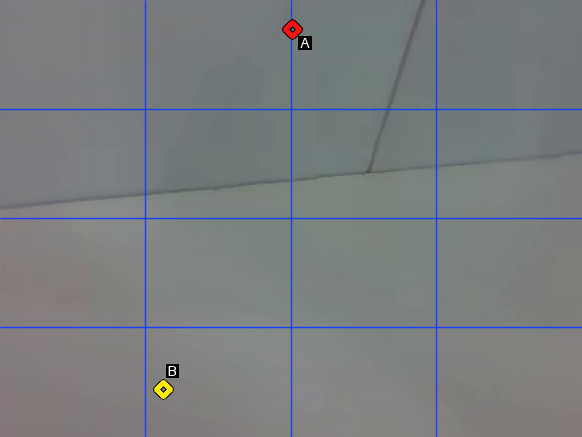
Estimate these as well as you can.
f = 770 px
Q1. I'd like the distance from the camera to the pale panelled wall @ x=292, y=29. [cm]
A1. 43 cm

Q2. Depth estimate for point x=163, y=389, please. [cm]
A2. 29 cm

